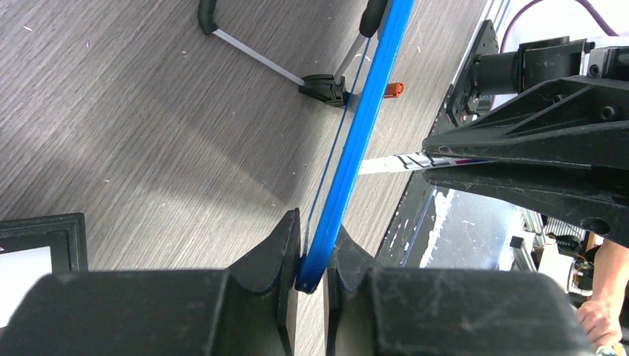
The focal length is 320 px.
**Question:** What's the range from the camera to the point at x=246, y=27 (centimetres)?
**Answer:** Approximately 24.2 centimetres

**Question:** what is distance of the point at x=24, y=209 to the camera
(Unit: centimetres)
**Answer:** Approximately 16.8 centimetres

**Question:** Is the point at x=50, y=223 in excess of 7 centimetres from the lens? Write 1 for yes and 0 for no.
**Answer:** 1

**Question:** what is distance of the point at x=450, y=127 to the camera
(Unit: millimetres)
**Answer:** Approximately 491 millimetres

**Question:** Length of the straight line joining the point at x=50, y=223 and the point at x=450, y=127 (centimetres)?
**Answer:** Approximately 48.8 centimetres

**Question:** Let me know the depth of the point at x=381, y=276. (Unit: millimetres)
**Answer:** Approximately 36 millimetres

